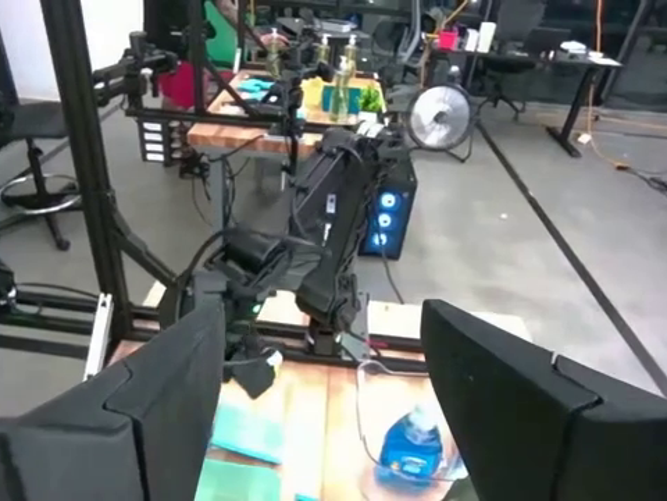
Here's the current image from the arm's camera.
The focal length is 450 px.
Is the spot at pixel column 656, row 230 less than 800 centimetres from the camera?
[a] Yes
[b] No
[a]
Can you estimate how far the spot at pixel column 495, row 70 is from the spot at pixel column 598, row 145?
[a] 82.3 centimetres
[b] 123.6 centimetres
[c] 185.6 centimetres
[b]
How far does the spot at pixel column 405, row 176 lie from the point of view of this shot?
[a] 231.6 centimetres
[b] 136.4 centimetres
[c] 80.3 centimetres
[a]
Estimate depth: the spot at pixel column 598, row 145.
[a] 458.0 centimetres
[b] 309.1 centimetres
[a]
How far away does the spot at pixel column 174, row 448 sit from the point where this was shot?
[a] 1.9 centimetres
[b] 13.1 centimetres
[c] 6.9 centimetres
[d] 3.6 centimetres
[c]
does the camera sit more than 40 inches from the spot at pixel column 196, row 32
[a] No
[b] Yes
[b]
